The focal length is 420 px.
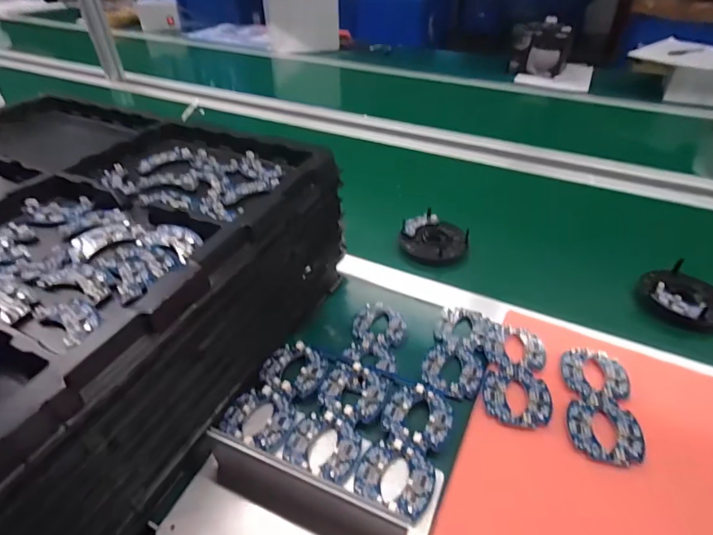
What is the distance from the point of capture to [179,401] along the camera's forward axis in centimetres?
35.8

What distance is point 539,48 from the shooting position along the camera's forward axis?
51.57 inches

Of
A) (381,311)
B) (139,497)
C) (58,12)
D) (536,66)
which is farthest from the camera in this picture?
(58,12)

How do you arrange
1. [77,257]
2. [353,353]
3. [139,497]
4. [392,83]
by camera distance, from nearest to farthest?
[139,497] < [77,257] < [353,353] < [392,83]

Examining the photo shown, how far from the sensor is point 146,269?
368 mm

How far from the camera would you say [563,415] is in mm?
407

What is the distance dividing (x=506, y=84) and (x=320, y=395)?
1311 mm

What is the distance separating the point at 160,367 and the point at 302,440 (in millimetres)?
145

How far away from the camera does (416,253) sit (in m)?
0.61

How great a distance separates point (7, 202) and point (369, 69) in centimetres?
147.4

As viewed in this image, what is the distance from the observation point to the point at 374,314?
0.53 meters

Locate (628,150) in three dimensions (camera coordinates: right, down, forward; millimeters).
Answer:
(766, -329, 1177)

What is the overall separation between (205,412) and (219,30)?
197.1 centimetres

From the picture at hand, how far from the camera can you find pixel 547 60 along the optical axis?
1.31 meters

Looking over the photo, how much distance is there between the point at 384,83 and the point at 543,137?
0.67 metres

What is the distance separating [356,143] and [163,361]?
88.8 cm

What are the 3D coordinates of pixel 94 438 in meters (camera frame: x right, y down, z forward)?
(-0.177, 0.116, 0.291)

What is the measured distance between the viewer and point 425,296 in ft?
1.90

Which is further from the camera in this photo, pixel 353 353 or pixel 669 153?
pixel 669 153

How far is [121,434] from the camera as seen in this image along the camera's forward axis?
0.31 meters

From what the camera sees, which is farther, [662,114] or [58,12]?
[58,12]

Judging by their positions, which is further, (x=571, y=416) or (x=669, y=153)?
(x=669, y=153)

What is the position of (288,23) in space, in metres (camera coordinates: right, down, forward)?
(-0.244, -0.876, 1.532)
